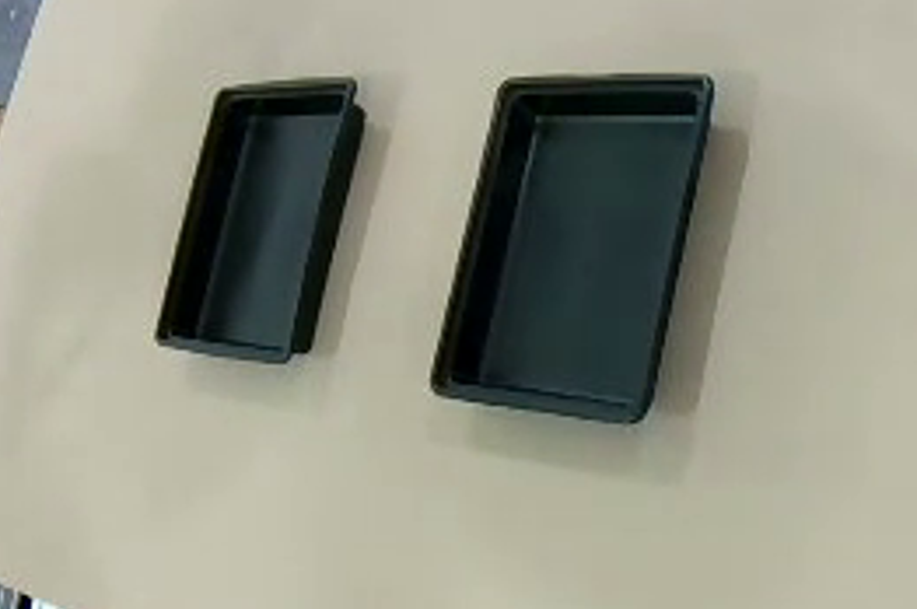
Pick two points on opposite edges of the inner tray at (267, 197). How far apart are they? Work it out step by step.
Actual size ≈ 18.8 cm
Edge pixels: (230, 353), (294, 85)
Apparent size = √((294 − 230)² + (353 − 85)²) = 276 px
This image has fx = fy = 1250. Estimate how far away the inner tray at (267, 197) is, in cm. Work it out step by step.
Depth = focal length × actual size ÷ apparent size = 1250 × 18.8 ÷ 276 = 85.1 cm
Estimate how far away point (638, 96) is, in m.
0.672
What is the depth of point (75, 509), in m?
0.890
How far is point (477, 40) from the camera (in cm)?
77.1
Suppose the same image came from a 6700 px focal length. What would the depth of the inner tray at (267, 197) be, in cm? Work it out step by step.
Depth = focal length × actual size ÷ apparent size = 6700 × 18.8 ÷ 276 = 456.4 cm
